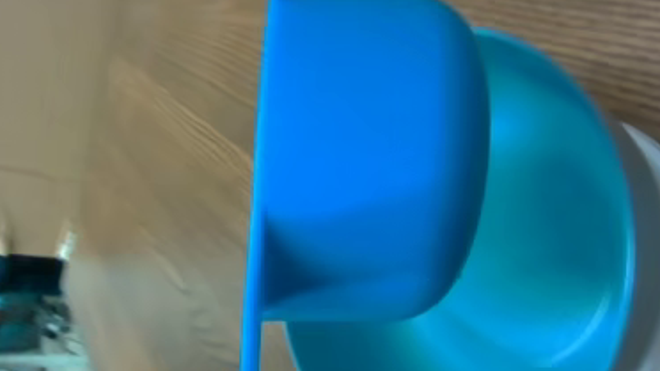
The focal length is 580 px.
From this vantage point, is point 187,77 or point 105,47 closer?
point 187,77

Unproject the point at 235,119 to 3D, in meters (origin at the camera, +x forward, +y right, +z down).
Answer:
(0.559, -0.093, -0.063)

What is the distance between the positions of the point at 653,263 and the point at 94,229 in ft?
2.746

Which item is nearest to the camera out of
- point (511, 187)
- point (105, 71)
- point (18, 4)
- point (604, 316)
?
point (604, 316)

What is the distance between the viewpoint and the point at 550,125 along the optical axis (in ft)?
0.813

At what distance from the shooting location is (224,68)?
23.32 inches

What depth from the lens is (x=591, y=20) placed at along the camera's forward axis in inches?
11.54

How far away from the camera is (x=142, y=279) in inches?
27.21

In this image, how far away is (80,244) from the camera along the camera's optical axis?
3.043 feet

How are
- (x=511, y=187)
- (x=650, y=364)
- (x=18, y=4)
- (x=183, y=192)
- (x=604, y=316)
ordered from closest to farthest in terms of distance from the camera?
(x=650, y=364)
(x=604, y=316)
(x=511, y=187)
(x=183, y=192)
(x=18, y=4)

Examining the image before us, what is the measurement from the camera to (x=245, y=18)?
22.54 inches

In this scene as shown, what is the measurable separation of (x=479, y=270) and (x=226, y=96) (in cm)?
36.8

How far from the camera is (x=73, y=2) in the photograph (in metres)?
0.895

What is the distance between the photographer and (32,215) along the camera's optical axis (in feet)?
3.132

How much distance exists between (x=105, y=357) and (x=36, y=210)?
1.117 ft

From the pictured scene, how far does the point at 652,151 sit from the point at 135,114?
26.84 inches

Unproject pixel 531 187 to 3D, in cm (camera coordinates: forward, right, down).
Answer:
(26.4, 8.7, 0.1)

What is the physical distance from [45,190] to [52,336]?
11.034ft

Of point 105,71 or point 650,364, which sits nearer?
point 650,364

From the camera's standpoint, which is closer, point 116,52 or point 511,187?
point 511,187

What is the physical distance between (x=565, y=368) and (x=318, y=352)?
105 mm

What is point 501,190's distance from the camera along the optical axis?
27.5 centimetres

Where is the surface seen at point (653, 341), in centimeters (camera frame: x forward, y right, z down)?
(20.2, 10.8, 5.3)
